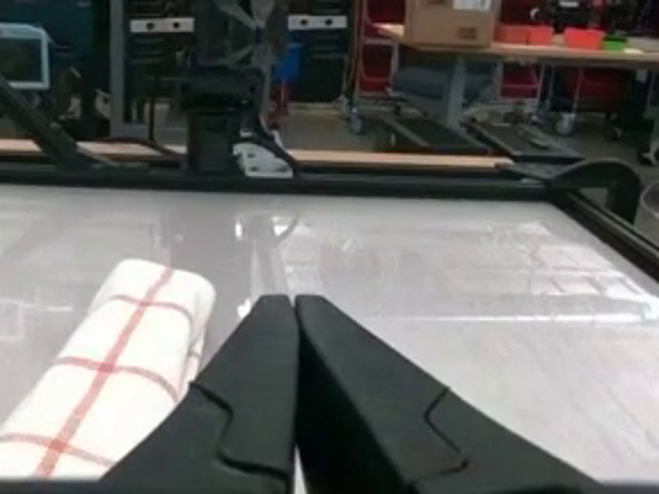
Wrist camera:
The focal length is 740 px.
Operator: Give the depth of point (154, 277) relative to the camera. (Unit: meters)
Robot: About 0.443m
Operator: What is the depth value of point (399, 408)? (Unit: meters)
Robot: About 0.073m
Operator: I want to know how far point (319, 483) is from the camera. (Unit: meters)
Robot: About 0.087m
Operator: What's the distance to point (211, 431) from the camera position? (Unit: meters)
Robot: About 0.065m
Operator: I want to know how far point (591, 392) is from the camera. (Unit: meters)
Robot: About 0.481m
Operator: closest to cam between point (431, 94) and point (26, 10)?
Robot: Point (26, 10)
